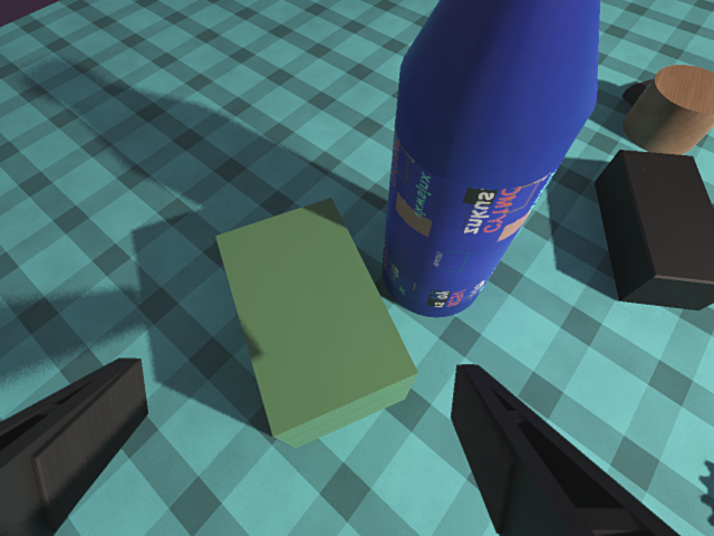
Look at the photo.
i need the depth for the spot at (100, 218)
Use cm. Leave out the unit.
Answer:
25.2
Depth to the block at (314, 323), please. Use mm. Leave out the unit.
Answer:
157
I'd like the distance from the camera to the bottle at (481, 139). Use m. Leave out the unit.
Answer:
0.105
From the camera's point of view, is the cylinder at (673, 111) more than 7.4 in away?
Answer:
Yes.
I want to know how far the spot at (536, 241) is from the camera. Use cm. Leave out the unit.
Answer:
23.9
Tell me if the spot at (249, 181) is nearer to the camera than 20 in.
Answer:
Yes.
